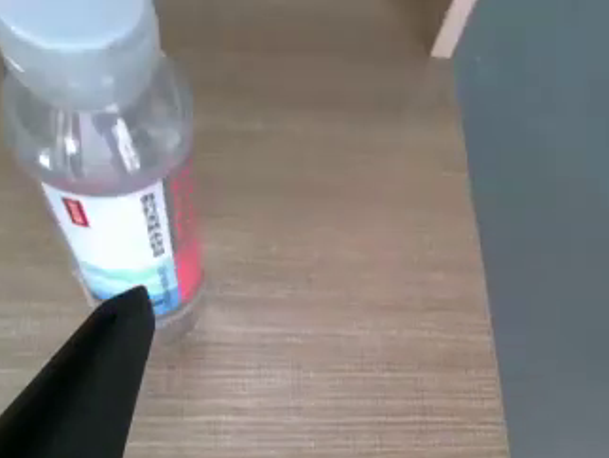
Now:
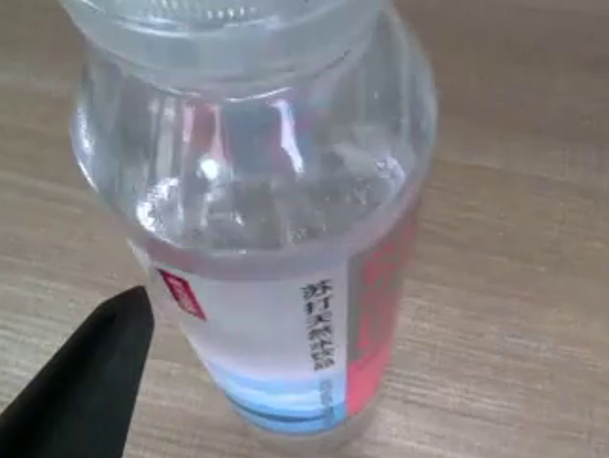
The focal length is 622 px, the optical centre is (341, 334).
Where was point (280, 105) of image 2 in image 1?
[114, 111]
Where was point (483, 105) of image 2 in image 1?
[244, 84]
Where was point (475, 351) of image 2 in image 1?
[265, 261]
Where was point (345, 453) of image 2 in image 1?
[185, 341]
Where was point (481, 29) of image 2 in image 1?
[234, 25]
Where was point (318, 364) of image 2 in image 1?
[156, 252]
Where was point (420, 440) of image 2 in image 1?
[237, 326]
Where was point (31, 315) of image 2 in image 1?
out of view
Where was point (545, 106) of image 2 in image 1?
[289, 82]
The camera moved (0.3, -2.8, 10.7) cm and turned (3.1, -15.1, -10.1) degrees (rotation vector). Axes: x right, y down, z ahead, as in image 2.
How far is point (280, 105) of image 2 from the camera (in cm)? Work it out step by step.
Same point in image 1: (114, 111)
Lens distortion: small
With the camera's turn undone = (114, 111) rotated by (-3.1, 15.1, 10.1) degrees = (325, 138)
Shift in x = 325 - 280 = 45 px
Pixels from centre = 325 - 341 = -16 px
Depth = (focal length * move right - pixels from centre * move ahead) / shift = (622 * 0.3 - (-16) * 10.7) / 45 = (186.6 - (-171.2)) / 45 = 357.8 / 45 = 8.0 cm
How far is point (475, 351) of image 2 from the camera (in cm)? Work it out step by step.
Same point in image 1: (265, 261)
Lens distortion: small
With the camera's turn undone = (265, 261) rotated by (-3.1, 15.1, 10.1) degrees = (440, 297)
Shift in y = 297 - 351 = -54 px
Pixels from centre = 297 - 334 = -37 px
Depth = (focal length * move down - pixels from centre * move ahead) / shift = (622 * (-2.8) - (-37) * 10.7) / (-54) = (-1741.6 - (-395.9)) / (-54) = -1345.7 / (-54) = 24.9 cm
